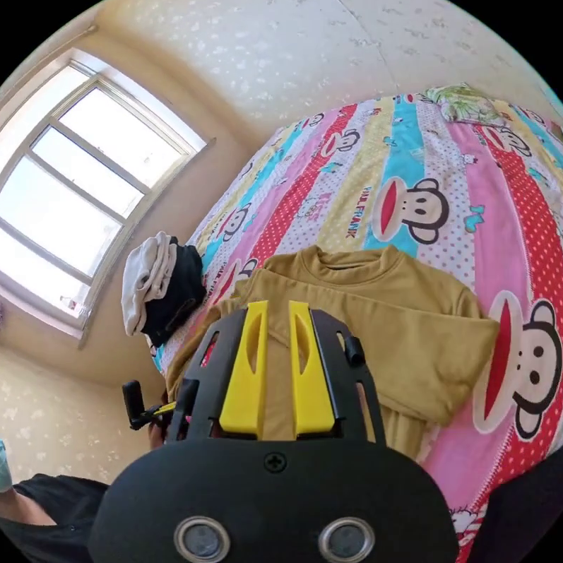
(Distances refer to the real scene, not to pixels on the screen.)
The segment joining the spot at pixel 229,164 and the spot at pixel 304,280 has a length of 1.403m.
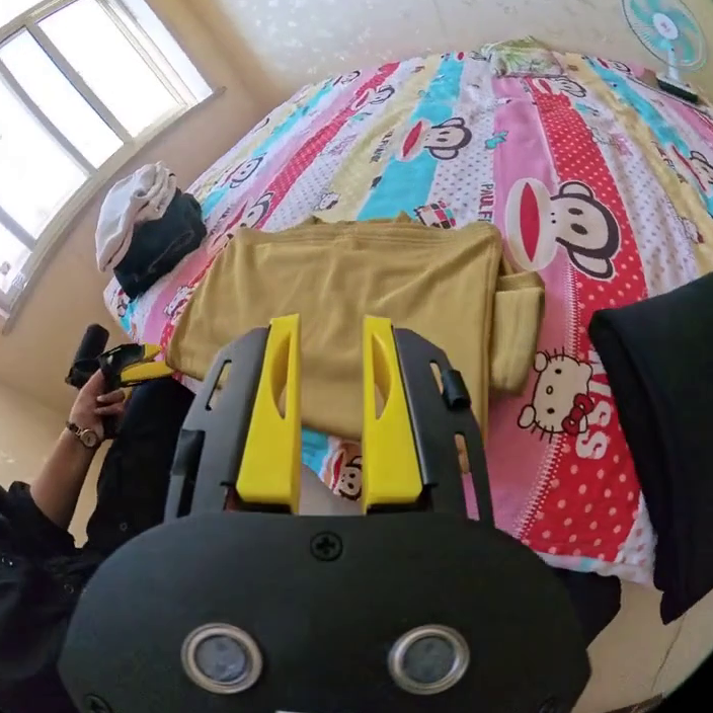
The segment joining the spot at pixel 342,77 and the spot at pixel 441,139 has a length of 1.043m.
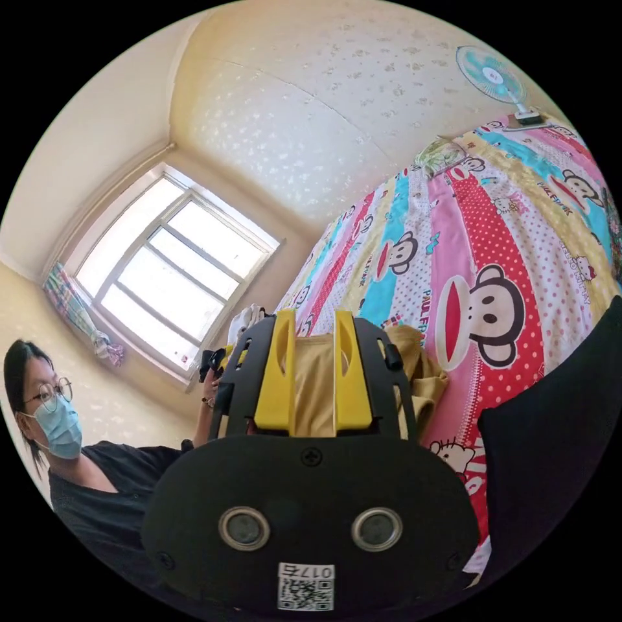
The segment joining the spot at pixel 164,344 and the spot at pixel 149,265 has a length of 0.767m.
